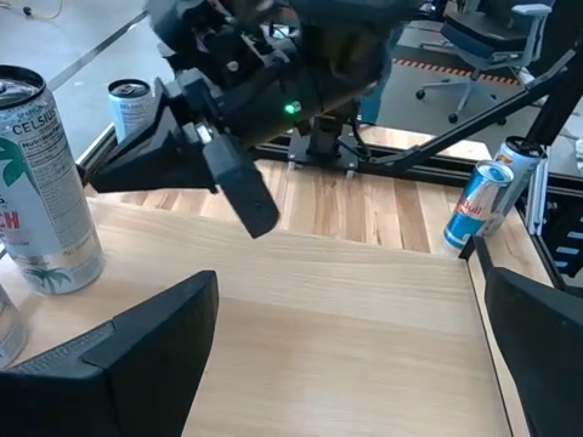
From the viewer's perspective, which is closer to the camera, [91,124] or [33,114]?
[33,114]

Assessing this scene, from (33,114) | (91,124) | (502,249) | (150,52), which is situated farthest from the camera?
(150,52)

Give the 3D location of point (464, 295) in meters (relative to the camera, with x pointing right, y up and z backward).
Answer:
(0.156, -0.069, -0.345)

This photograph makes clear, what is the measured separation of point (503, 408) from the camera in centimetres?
27.0

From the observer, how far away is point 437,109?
2867 mm

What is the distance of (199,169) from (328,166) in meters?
0.47

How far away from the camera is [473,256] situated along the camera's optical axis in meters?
0.37

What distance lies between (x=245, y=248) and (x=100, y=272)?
0.401 feet

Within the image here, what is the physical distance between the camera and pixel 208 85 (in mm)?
247

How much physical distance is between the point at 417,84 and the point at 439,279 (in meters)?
3.17

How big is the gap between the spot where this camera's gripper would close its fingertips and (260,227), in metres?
0.12

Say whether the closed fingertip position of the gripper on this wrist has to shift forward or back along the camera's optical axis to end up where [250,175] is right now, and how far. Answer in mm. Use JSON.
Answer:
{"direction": "forward", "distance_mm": 94}

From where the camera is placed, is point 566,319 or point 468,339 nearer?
point 566,319

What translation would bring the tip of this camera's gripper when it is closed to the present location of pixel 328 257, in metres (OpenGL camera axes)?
(0.019, -0.017, -0.260)

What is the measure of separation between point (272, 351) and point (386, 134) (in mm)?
644

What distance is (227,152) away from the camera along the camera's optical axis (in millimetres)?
206

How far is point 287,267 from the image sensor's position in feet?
1.17

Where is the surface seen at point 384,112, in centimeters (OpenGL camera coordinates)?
(66.1, 75.2, -275.6)

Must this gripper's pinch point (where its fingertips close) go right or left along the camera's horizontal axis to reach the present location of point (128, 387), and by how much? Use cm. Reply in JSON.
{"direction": "left", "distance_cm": 4.3}

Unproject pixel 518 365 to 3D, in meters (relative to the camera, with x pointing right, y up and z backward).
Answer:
(0.053, -0.034, -0.087)

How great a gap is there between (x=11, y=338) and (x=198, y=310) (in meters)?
0.24

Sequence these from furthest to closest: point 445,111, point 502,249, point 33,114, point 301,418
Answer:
point 445,111 > point 502,249 > point 301,418 > point 33,114

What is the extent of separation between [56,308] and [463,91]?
342.9 centimetres

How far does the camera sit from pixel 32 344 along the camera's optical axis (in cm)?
28.1

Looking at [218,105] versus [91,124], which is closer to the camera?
[218,105]

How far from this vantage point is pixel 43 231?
271 mm

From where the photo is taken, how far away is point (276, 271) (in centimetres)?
35.2
